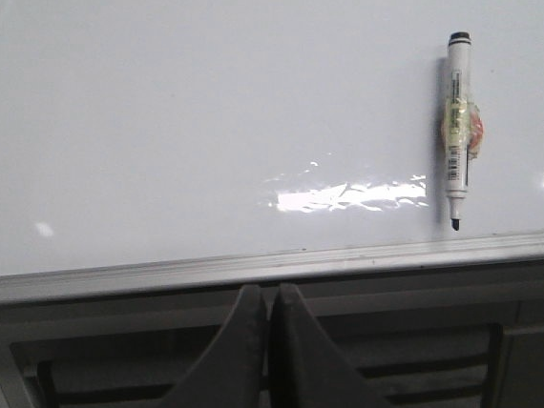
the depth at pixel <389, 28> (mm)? approx. 347 millimeters
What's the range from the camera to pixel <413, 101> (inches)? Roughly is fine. approx. 14 inches
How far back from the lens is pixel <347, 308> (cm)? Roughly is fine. approx. 38 centimeters
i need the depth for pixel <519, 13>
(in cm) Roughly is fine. approx. 35 centimeters
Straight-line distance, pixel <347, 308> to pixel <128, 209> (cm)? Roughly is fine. approx. 18 centimeters
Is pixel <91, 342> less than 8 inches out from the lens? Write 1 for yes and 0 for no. 0
